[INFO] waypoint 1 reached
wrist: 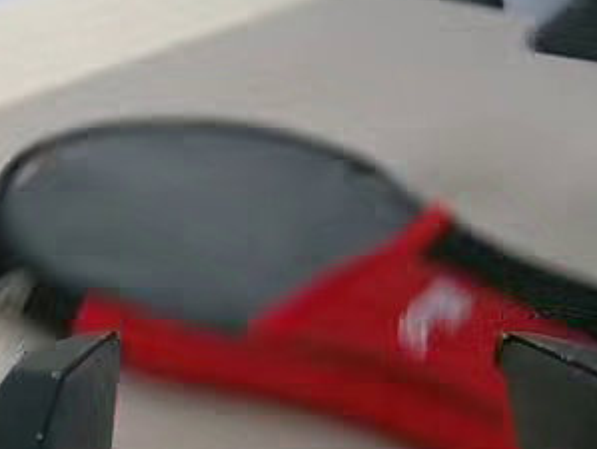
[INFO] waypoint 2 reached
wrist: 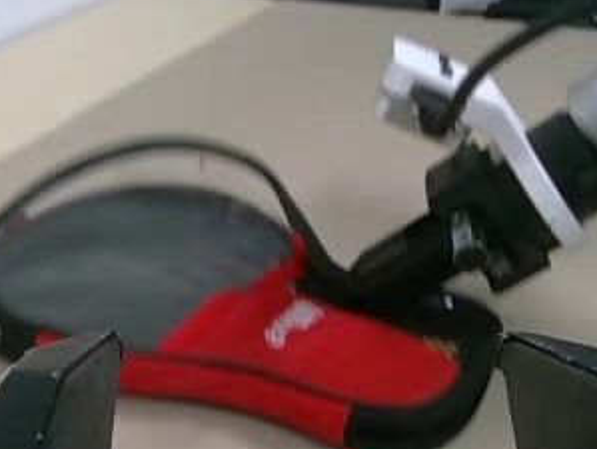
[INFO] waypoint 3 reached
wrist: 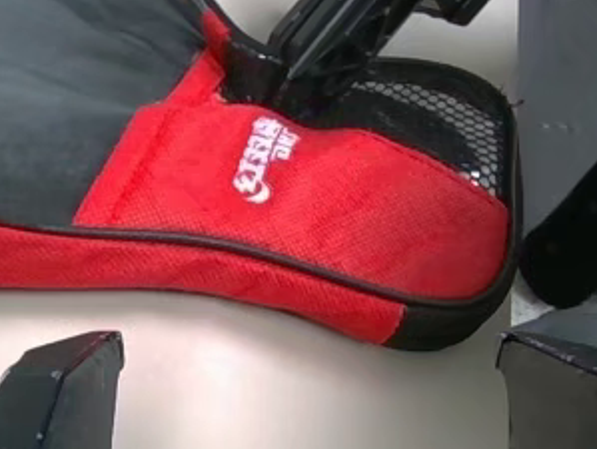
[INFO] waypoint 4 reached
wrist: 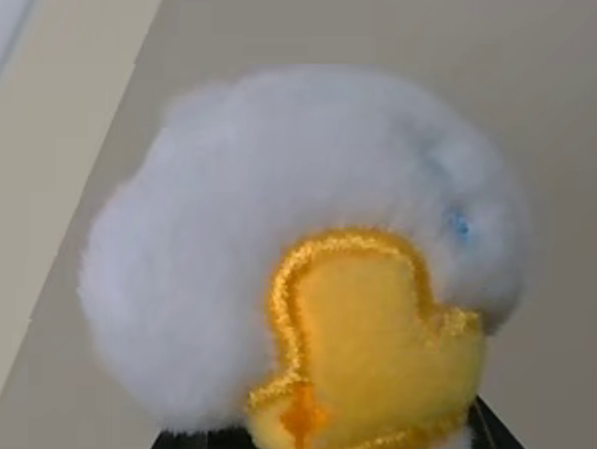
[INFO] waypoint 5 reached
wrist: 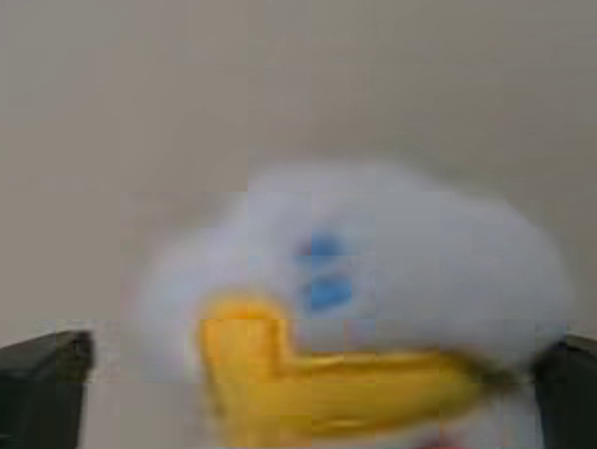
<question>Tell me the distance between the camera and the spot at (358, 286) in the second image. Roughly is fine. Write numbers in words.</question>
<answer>fourteen inches</answer>
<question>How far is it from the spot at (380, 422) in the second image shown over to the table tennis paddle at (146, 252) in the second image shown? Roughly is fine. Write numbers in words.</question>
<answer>six inches</answer>
